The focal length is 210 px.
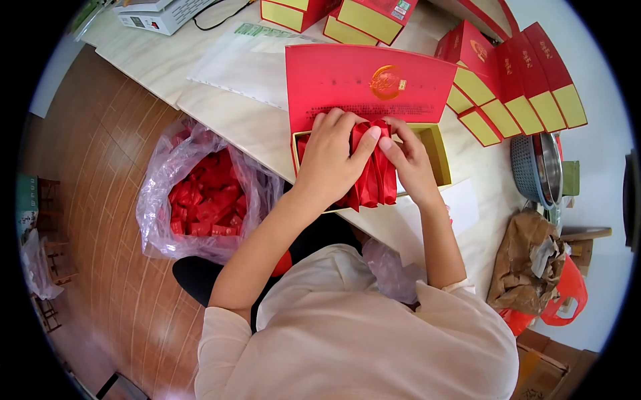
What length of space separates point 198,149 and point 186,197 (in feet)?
0.884

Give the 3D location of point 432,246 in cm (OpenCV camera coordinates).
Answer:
(16.5, 7.1, 28.7)

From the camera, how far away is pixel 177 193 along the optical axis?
2.158 ft

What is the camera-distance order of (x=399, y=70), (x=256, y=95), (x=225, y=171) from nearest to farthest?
(x=399, y=70) → (x=256, y=95) → (x=225, y=171)

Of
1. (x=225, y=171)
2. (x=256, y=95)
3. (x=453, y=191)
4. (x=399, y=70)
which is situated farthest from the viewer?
(x=225, y=171)

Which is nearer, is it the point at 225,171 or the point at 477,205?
the point at 477,205

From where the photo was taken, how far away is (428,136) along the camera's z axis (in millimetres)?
354

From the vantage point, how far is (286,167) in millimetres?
338

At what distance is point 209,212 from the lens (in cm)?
68.2

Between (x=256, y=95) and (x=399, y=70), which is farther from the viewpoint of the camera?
(x=256, y=95)

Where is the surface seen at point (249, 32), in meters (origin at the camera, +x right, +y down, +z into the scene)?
(-0.171, -0.374, 0.316)

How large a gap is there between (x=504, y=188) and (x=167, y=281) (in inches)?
62.09

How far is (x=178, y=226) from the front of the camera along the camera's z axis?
63.0 centimetres

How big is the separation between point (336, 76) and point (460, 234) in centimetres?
42.4

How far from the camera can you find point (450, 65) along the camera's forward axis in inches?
9.21

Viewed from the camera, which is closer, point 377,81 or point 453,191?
point 377,81

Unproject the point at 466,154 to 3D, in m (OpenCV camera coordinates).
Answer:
(0.340, -0.113, 0.410)

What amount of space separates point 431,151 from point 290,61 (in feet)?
0.988

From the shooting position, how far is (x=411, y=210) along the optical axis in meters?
0.370

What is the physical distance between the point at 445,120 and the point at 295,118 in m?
0.371

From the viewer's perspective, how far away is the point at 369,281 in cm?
47.0

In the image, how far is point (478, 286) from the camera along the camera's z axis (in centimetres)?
41.4

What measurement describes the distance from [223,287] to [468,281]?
16.07 inches
